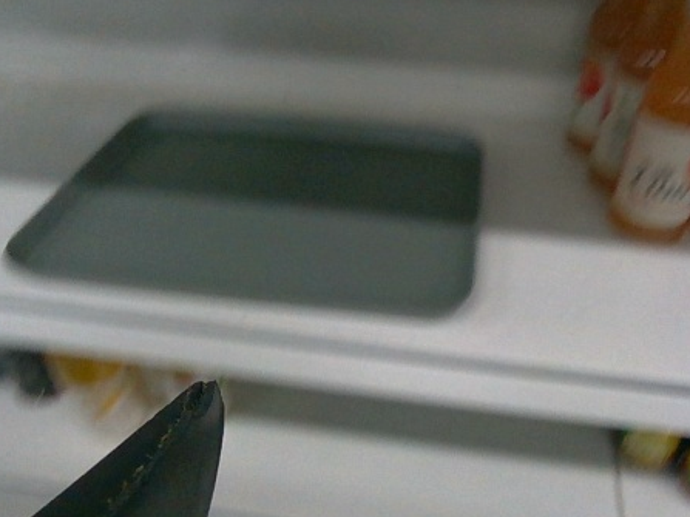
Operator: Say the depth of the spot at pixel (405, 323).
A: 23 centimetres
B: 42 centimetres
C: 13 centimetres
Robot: B
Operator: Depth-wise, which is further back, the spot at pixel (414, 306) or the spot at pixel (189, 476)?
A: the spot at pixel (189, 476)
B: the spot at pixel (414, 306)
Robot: B
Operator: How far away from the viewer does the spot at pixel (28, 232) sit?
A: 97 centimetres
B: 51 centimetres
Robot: B
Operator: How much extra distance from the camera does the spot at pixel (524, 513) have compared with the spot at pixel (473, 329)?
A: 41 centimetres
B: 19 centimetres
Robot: B
